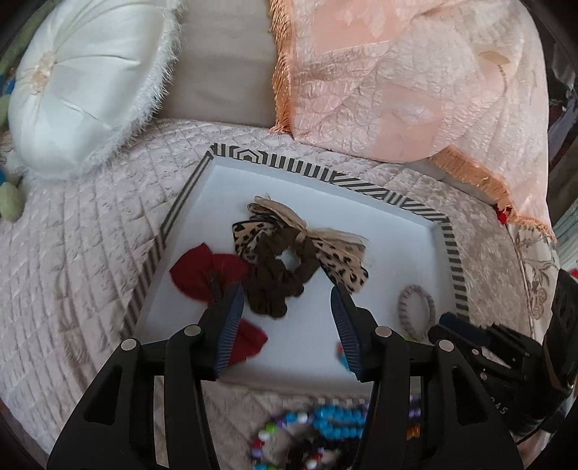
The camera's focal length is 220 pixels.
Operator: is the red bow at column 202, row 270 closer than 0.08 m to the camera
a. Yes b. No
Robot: b
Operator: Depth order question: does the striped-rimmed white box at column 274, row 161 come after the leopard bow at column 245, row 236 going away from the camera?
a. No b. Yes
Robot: b
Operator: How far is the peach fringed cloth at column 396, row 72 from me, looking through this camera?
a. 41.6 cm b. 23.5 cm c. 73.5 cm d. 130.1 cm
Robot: b
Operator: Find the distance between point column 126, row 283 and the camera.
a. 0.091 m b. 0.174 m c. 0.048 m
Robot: b
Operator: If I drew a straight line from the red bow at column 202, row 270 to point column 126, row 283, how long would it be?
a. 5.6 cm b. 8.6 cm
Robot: b
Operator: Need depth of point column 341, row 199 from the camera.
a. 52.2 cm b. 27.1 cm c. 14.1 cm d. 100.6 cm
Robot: b
